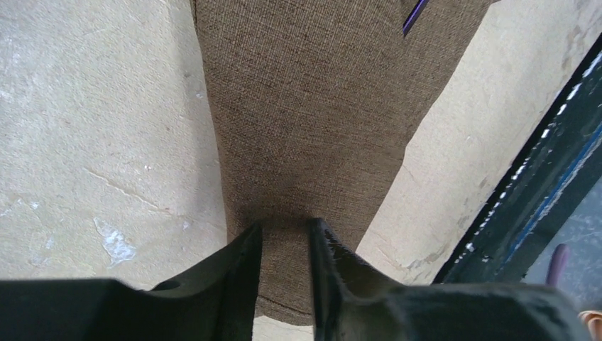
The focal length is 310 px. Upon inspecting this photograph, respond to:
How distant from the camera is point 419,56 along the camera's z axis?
5.37 inches

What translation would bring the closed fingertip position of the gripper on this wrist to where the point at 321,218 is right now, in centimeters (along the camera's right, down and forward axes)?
(1.5, -0.3, 0.1)

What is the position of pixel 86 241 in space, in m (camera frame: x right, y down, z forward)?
(-0.108, 0.033, 0.148)

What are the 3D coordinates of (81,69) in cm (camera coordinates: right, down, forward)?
(-8.9, -4.1, 12.0)

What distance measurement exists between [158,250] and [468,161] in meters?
0.21

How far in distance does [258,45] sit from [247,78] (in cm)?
1.3

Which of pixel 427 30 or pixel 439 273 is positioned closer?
pixel 427 30

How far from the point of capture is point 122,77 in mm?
126

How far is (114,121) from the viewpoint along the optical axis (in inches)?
5.18

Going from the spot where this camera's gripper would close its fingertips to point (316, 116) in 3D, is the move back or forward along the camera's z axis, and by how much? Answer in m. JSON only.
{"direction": "back", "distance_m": 0.021}

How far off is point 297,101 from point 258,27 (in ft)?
0.10

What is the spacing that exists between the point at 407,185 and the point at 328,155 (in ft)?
0.32

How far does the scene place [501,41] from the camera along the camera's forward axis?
0.19m

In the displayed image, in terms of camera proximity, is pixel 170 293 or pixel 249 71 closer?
pixel 170 293

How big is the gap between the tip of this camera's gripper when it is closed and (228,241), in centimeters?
3.5

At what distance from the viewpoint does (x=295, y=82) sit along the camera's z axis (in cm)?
11.8

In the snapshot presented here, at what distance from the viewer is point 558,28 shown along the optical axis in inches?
7.94

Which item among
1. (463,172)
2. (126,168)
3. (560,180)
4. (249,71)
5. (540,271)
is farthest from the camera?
(540,271)

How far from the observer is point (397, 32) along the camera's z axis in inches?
4.81

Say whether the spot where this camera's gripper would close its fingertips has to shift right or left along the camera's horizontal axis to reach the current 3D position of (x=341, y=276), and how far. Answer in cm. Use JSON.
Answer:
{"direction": "right", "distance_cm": 1.8}

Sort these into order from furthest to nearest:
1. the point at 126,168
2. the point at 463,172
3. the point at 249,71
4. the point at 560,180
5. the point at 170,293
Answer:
the point at 560,180, the point at 463,172, the point at 126,168, the point at 249,71, the point at 170,293

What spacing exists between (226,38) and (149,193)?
8.7 centimetres

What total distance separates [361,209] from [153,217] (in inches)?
4.20

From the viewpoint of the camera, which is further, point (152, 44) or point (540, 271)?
point (540, 271)

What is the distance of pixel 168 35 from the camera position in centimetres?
12.6

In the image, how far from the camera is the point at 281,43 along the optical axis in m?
0.11

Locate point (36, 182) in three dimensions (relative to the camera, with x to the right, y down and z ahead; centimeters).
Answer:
(-11.6, 0.4, 13.0)
